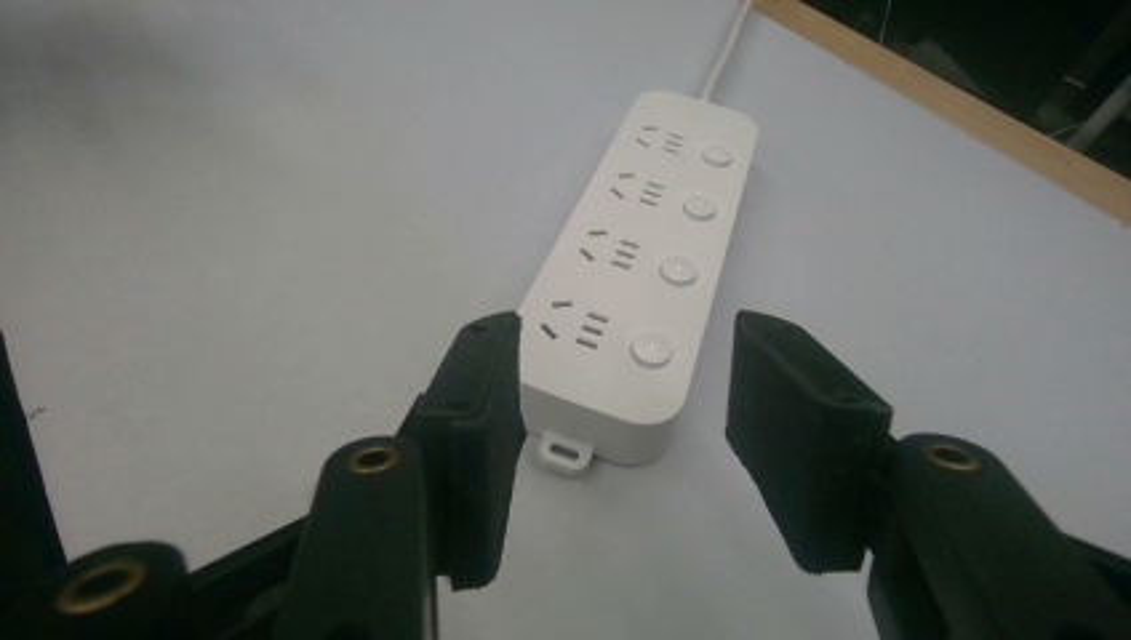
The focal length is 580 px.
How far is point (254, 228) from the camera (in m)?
0.264
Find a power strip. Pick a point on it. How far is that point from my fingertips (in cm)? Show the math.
Where the fingertips would meet: at (610, 353), depth ≈ 11.2 cm
Power strip: at (614, 310), depth ≈ 21.6 cm
Forward = object depth − fingertip depth = 21.6 − 11.2 = 10.4 cm
Right of the fingertips ≈ 1.0 cm
Down from the fingertips ≈ -1.0 cm
Straight-line distance = √(forward² + right² + down²) = √(10.4² + 1.0² + (-1.0)²) = 10.5 cm
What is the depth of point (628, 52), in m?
0.398
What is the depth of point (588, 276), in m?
0.225
